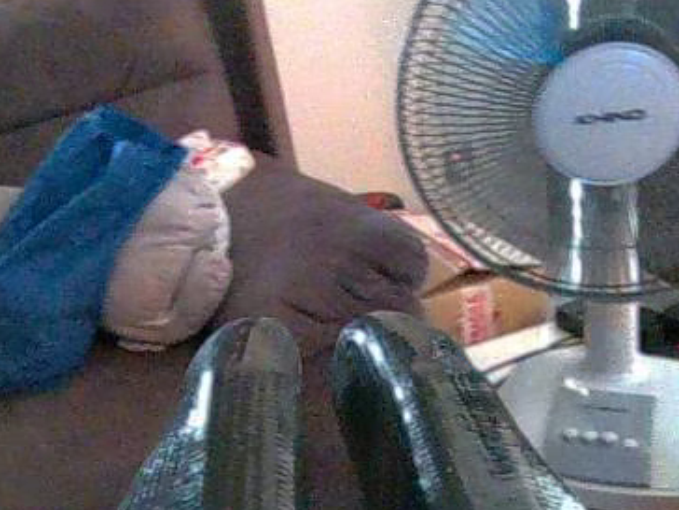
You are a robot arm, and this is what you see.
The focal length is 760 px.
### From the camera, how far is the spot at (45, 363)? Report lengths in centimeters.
I'd estimate 87.8 centimeters.

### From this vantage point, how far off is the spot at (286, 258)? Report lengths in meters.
Somewhere near 0.912 meters.

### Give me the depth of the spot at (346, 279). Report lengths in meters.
It's roughly 0.883 meters from the lens.

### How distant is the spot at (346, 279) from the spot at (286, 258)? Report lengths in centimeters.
Straight line: 8.1 centimeters.

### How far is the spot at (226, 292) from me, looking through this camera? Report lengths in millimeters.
Depth: 922 millimeters.

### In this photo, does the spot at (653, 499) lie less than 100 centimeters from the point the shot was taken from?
yes

